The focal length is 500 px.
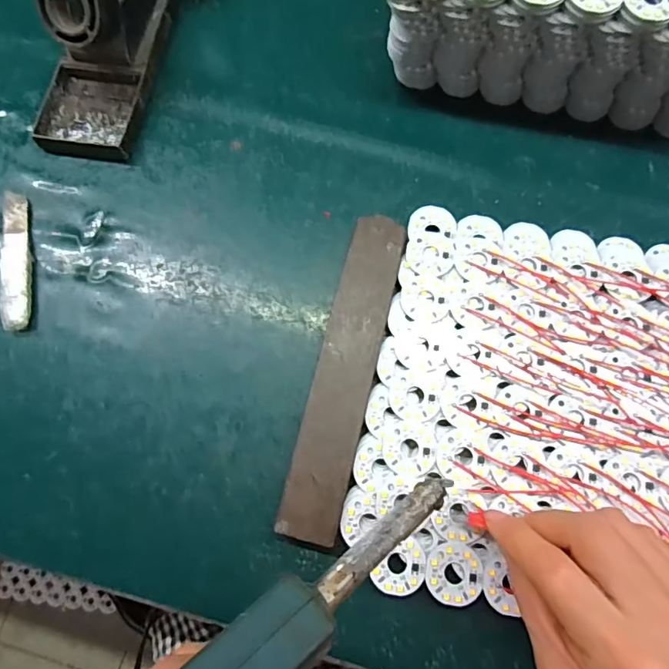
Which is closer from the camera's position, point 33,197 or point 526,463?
point 526,463

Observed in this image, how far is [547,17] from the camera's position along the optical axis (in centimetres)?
28.9

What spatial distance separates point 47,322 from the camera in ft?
1.074

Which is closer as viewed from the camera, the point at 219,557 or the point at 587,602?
the point at 587,602

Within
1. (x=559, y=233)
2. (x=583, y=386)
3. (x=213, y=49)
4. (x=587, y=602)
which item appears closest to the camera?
(x=587, y=602)

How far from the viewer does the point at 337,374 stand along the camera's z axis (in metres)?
0.299

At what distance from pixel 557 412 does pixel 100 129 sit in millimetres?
366

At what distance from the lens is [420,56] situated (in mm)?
332

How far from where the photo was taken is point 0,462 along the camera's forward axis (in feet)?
1.004

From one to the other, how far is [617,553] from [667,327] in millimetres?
155

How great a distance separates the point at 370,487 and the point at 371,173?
212mm

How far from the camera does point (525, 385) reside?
0.972 feet

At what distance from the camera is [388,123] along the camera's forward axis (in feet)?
1.184

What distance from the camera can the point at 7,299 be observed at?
32.6 centimetres

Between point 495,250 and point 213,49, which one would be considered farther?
point 213,49

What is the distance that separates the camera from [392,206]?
1.125 ft

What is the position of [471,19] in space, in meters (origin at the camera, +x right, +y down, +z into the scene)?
(0.083, -0.192, 0.301)

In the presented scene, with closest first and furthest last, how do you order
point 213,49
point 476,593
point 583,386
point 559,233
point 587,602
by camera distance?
point 587,602
point 476,593
point 583,386
point 559,233
point 213,49

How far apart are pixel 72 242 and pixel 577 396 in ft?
1.129

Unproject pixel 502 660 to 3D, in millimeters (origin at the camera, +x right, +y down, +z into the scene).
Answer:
(90, 176, 272)

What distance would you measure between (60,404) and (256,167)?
0.206 m

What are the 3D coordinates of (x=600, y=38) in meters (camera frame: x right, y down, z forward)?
(0.158, -0.177, 0.295)

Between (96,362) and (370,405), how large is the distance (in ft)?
0.587
